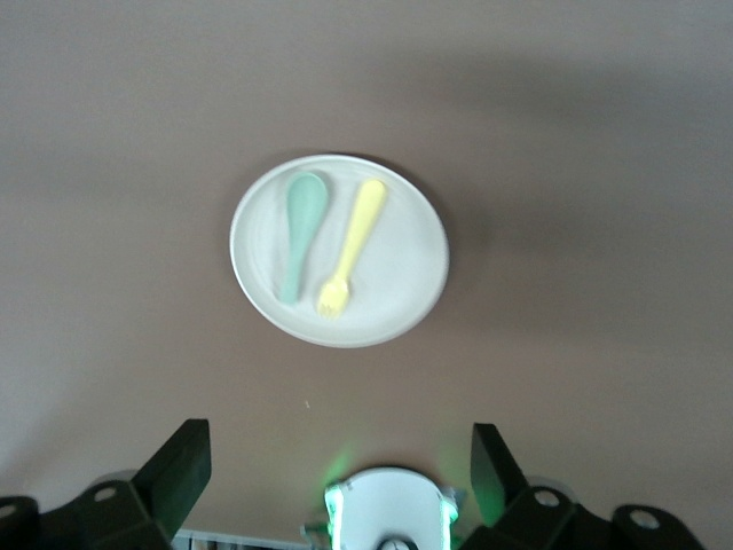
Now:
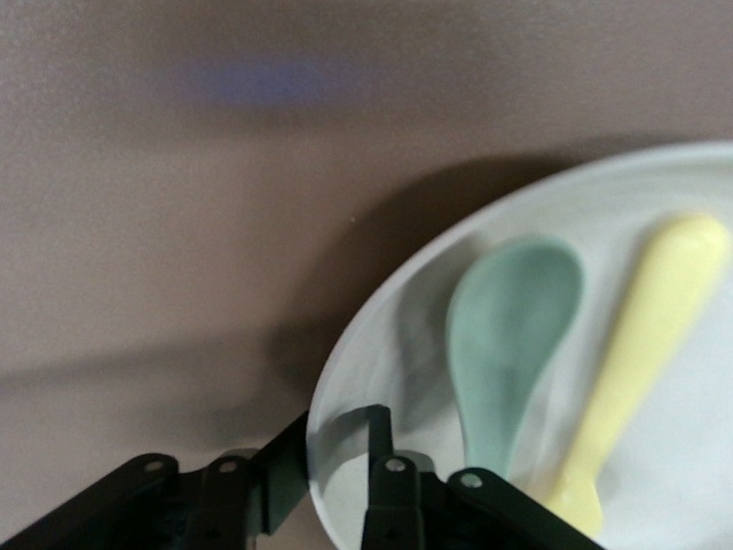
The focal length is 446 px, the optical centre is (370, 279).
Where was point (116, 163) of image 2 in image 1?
[199, 115]
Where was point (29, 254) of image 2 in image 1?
[168, 134]
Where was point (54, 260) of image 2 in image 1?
[174, 138]
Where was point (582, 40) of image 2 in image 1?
[340, 118]
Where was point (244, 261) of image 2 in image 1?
[227, 156]
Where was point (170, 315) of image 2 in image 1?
[201, 166]
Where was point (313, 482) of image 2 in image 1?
[228, 235]
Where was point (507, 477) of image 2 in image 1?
[303, 271]
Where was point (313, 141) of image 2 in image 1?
[254, 125]
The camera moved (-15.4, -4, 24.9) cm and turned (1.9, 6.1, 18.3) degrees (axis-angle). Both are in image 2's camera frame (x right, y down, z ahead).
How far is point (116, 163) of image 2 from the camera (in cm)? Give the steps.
Match in image 1: (199, 115)
Lens distortion: small
With the camera's turn undone = (199, 115) rotated by (-1.9, -6.1, -18.3) degrees = (101, 195)
Disparity in y = 195 - 163 = 32 px
Pixels from centre = 195 - 279 = -84 px
Depth = (focal length * move down - pixels from centre * move ahead) / disparity = (446 * (-4) - (-84) * 24.9) / 32 = (-1784 - (-2091.6)) / 32 = 307.6 / 32 = 9.6 cm
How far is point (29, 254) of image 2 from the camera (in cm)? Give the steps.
Match in image 1: (168, 134)
Lens distortion: small
With the camera's turn undone = (168, 134) rotated by (-1.9, -6.1, -18.3) degrees = (74, 224)
Disparity in x = 74 - 29 = 45 px
Pixels from centre = 74 - 370 = -296 px
Depth = (focal length * move right - pixels from centre * move ahead) / disparity = (446 * (-15.4) - (-296) * 24.9) / 45 = (-6868.4 - (-7370.4)) / 45 = 502 / 45 = 11.2 cm
